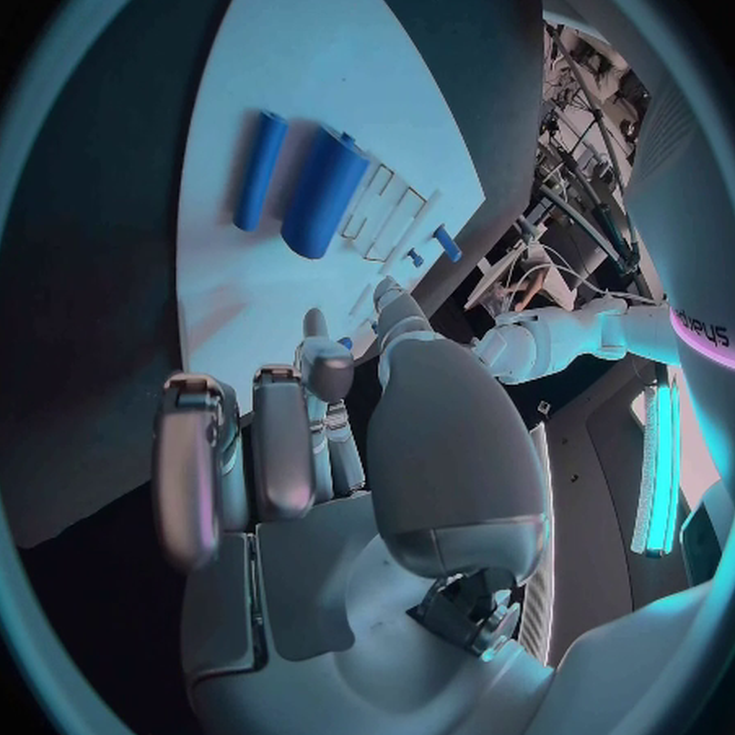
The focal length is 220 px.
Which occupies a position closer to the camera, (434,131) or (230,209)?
(230,209)

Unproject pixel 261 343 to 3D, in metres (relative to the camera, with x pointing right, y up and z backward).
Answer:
(-0.112, 0.021, -0.215)

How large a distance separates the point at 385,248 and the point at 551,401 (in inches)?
129.61

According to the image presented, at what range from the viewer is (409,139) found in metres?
0.133

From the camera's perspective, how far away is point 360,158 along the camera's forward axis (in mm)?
96

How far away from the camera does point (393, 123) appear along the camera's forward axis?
0.115m

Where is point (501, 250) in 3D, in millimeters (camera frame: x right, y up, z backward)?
(1022, 719, -1406)

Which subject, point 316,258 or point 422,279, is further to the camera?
point 422,279

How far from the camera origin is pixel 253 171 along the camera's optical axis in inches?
3.13

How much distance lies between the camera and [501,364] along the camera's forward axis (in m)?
0.356

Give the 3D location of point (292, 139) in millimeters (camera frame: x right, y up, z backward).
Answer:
(-40, 98, -89)

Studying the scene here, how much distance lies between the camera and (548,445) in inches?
83.12

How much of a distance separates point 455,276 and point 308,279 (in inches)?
20.28

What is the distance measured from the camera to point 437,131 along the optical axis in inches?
5.48

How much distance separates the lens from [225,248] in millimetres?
112

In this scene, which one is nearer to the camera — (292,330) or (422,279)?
(292,330)

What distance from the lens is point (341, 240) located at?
183 mm

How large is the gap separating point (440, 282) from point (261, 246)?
0.495m

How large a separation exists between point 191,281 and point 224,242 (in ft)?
0.096

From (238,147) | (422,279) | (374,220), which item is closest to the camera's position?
(238,147)

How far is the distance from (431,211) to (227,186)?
8.58 inches

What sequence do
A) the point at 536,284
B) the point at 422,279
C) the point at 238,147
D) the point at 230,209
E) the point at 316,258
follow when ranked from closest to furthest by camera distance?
1. the point at 238,147
2. the point at 230,209
3. the point at 316,258
4. the point at 422,279
5. the point at 536,284

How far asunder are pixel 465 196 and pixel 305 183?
0.254 m
